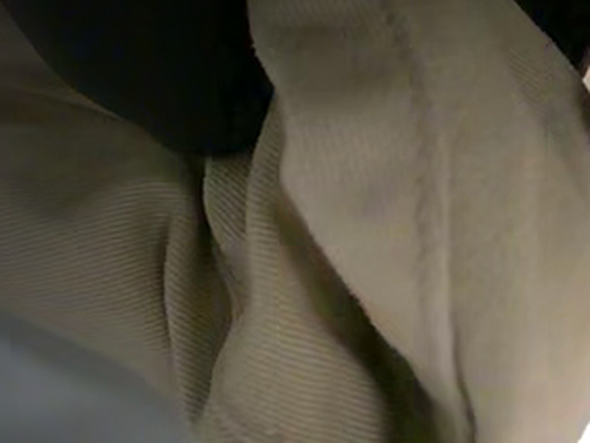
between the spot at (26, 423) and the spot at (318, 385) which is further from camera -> the spot at (26, 423)
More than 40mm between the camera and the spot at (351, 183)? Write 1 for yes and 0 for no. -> 1
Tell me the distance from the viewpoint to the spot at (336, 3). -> about 83mm
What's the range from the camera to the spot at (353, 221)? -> about 87mm
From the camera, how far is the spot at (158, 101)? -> about 92mm
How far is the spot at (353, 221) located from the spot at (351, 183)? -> about 4mm
